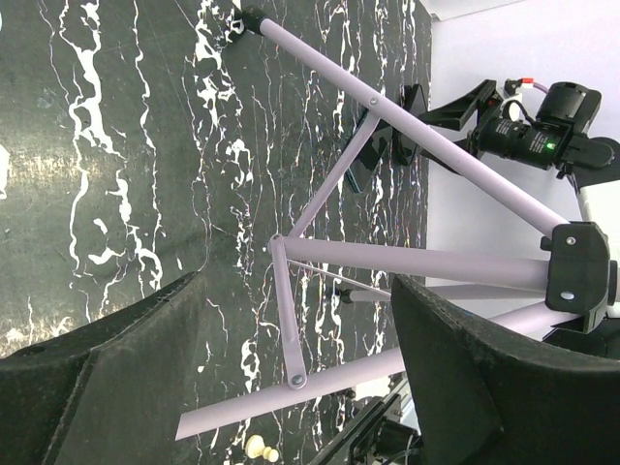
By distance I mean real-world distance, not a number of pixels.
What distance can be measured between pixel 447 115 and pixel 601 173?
224 millimetres

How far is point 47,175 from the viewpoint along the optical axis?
0.22 m

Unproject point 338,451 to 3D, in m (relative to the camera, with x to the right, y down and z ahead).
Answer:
(0.052, 0.312, 0.543)

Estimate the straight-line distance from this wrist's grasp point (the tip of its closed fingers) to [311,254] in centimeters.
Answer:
16.1

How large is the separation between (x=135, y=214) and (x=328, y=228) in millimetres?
264

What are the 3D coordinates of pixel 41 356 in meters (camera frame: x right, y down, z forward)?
(-0.047, 0.022, 0.068)

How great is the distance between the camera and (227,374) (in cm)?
34.8

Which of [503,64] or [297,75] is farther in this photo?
[503,64]

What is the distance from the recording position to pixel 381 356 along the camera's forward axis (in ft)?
0.70

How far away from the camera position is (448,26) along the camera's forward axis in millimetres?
795

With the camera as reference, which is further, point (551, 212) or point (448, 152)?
point (448, 152)

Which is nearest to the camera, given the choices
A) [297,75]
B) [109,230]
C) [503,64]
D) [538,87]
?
[109,230]

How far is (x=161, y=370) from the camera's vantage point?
0.334 ft

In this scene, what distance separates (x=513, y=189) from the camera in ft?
0.73

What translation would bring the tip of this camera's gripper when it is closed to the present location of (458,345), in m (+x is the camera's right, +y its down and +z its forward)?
(0.038, 0.007, -0.062)

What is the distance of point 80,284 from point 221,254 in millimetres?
119

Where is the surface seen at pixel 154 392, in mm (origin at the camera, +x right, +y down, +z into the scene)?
(-38, 41, 98)

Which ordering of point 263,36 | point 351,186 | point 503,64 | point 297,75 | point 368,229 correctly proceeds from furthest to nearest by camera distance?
1. point 503,64
2. point 368,229
3. point 351,186
4. point 297,75
5. point 263,36

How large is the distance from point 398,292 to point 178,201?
0.21m

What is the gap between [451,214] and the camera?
31.92 inches

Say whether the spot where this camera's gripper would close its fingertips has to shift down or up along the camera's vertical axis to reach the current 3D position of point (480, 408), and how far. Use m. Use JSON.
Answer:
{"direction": "down", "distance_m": 0.017}

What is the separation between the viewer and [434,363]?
0.10 meters

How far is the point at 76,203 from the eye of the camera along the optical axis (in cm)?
23.1

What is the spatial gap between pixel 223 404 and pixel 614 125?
30.77 inches

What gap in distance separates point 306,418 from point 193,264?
0.897 feet

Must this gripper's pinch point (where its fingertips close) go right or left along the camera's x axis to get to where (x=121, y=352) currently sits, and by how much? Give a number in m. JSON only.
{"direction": "left", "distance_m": 0.036}

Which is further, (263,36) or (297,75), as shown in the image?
(297,75)
